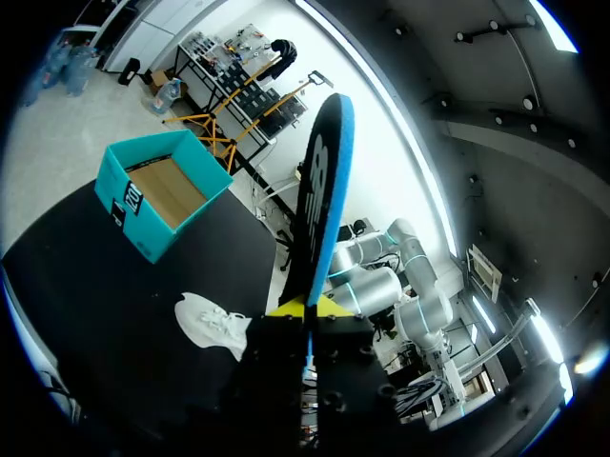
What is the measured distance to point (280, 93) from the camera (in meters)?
2.68

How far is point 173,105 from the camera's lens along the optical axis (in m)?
2.23

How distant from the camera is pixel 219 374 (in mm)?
361

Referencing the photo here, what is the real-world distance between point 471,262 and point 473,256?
2.158ft

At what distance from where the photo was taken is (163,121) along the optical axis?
1.83 m

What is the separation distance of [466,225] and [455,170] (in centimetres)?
146.0

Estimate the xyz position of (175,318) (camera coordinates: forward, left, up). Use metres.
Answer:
(0.370, 0.325, -0.230)

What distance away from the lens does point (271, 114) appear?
250.3 cm

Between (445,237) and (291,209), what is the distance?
3710 millimetres

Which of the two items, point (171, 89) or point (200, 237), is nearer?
point (200, 237)

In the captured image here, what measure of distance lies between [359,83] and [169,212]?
3399 millimetres

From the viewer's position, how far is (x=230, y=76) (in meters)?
2.18

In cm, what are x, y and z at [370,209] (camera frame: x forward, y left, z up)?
(366.2, -114.9, 26.6)

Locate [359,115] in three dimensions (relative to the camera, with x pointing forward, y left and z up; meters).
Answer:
(2.918, -0.839, 1.800)

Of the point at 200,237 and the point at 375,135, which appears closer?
the point at 200,237

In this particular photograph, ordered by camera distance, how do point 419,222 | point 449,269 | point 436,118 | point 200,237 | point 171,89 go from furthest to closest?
1. point 449,269
2. point 419,222
3. point 436,118
4. point 171,89
5. point 200,237

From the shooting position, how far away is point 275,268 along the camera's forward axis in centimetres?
237.7

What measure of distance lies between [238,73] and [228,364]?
3185mm

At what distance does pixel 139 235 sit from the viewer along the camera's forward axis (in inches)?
13.74

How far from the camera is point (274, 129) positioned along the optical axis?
8.589 feet

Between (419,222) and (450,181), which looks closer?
(450,181)

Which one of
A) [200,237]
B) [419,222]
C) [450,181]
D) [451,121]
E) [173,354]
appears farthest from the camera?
[419,222]

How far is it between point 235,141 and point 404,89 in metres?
2.73
